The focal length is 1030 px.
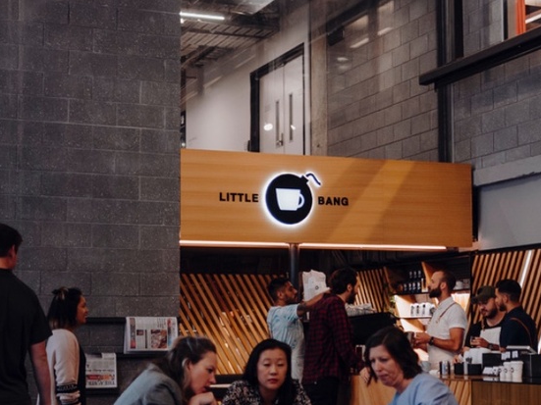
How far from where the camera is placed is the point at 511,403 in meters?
5.93

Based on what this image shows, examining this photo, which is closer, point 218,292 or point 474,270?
point 474,270

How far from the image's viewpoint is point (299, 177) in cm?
997

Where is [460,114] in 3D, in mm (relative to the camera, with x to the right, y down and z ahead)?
(2038, -945, 11027)

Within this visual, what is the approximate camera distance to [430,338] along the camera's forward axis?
7.91 m

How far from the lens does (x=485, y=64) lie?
10.2 metres

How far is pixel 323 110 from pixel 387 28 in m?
1.19

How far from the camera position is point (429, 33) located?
11.3 meters

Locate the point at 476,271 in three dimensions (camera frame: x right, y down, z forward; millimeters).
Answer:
(2105, 702, 10482)

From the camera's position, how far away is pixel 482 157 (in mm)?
10649

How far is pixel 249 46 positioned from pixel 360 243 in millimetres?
2896

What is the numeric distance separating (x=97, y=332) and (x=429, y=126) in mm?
4963

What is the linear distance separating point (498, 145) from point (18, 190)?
197 inches

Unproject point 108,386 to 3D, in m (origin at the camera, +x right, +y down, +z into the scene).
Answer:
(-1.24, 1.41, 7.85)

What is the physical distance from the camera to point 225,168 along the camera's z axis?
31.4ft

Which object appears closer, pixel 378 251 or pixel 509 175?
pixel 509 175

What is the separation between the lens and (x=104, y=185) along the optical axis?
8016 mm

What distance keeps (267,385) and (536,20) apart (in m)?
6.06

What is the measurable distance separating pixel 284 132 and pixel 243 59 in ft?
3.15

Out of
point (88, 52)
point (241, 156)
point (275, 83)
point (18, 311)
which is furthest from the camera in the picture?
point (275, 83)

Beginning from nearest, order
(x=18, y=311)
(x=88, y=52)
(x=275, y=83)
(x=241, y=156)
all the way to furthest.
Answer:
(x=18, y=311), (x=88, y=52), (x=241, y=156), (x=275, y=83)

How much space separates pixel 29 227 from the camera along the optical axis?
25.4 ft

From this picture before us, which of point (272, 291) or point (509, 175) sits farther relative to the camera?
point (509, 175)
